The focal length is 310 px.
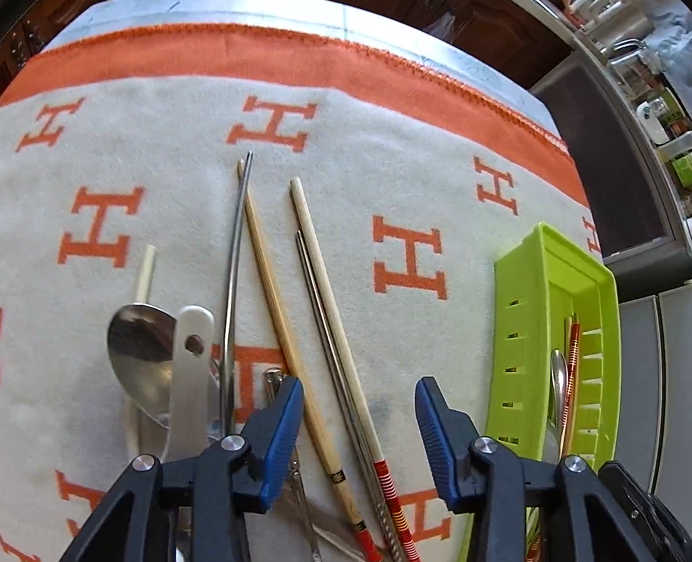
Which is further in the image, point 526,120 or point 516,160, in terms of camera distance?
point 526,120

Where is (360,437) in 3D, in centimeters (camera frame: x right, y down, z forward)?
(0.7, 7.5, 13.5)

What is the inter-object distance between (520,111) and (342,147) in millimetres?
280

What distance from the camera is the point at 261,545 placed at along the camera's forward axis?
104 mm

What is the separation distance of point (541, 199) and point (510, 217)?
0.069 meters

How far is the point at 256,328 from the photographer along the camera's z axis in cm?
13.6

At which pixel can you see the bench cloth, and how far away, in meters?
(155, 168), 0.140 meters

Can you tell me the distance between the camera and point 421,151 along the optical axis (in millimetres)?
203

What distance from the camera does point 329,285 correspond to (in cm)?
15.4

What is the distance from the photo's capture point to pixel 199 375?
0.098 m

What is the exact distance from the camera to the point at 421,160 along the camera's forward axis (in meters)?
0.200

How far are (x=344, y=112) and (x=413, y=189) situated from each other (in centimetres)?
7.2

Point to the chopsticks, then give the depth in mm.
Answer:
[326,349], 143 mm

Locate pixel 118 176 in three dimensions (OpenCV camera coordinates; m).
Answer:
(-0.126, -0.061, 0.131)

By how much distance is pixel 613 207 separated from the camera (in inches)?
18.90

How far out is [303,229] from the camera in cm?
15.4

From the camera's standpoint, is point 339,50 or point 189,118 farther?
point 339,50

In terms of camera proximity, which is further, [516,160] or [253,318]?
[516,160]

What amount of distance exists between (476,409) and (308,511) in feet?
0.367
